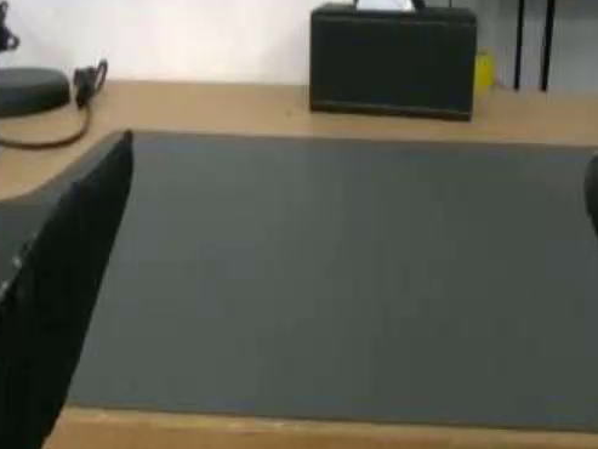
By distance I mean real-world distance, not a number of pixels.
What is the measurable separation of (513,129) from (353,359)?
42.1 centimetres

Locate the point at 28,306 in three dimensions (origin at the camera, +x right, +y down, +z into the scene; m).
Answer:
(-0.041, 0.009, 0.090)

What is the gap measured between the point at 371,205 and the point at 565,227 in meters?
0.142

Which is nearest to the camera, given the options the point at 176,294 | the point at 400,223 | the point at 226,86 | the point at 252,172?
the point at 176,294

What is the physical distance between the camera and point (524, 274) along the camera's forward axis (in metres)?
0.365

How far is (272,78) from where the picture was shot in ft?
2.832

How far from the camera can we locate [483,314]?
0.329 meters

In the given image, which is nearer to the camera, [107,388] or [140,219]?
[107,388]

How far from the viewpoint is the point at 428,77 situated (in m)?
0.668

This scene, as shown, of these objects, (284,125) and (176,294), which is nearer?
(176,294)

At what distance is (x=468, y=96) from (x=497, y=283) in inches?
13.60

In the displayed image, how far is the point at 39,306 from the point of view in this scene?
94mm

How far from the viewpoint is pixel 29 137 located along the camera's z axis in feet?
1.995

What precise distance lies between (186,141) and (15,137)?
0.178m

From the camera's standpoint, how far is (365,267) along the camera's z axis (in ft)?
1.232

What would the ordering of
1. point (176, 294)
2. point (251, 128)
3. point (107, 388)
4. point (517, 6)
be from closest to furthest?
1. point (107, 388)
2. point (176, 294)
3. point (251, 128)
4. point (517, 6)

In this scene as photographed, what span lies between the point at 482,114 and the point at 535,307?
0.392 metres

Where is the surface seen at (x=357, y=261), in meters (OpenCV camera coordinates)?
(0.038, 0.018, 0.382)

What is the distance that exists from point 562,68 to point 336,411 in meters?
2.833

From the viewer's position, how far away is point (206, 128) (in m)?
0.636

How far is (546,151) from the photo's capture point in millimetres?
569

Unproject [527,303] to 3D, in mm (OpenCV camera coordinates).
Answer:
(132, 34, 338)
